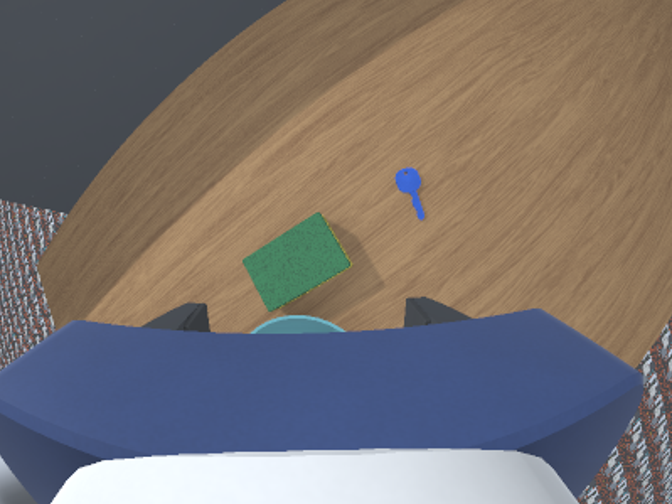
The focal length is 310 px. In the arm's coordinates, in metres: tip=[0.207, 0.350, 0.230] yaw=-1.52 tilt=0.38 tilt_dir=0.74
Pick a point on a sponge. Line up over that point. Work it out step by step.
Sponge: at (297, 262)
Going straight down, the gripper lands at: (353, 287)
Error right in the image ≈ -0.051 m
Error up in the image ≈ 0.028 m
Image right, in the arm's axes = (cos(yaw), sin(yaw)) = (cos(-1.52), sin(-1.52)) = (0.051, -0.999)
Image up, in the arm's axes = (-sin(yaw), cos(yaw)) = (0.999, 0.051)
Move = error right · image right + error up · image up = -0.051 · (0.051, -0.999) + 0.028 · (0.999, 0.051) = (0.025, 0.052) m
Goal = tip + move = (0.207, 0.350) + (0.025, 0.052) = (0.232, 0.402) m
Distance to move = √(0.025² + 0.052²) = 0.058 m
Lined up to begin with (within 0.02 m)? 0.058 ≥ 0.02, so no
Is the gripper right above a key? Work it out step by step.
Key: at (410, 187)
Going straight down, the gripper lands at: (353, 287)
Error right in the image ≈ 0.064 m
Error up in the image ≈ 0.099 m
Image right, in the arm's axes = (cos(yaw), sin(yaw)) = (cos(-1.52), sin(-1.52)) = (0.051, -0.999)
Image up, in the arm's axes = (-sin(yaw), cos(yaw)) = (0.999, 0.051)
Move = error right · image right + error up · image up = 0.064 · (0.051, -0.999) + 0.099 · (0.999, 0.051) = (0.102, -0.059) m
Goal = tip + move = (0.207, 0.350) + (0.102, -0.059) = (0.309, 0.291) m
Distance to move = √(0.102² + (-0.059)²) = 0.118 m
Lined up (within 0.02 m)? 0.118 ≥ 0.02, so no
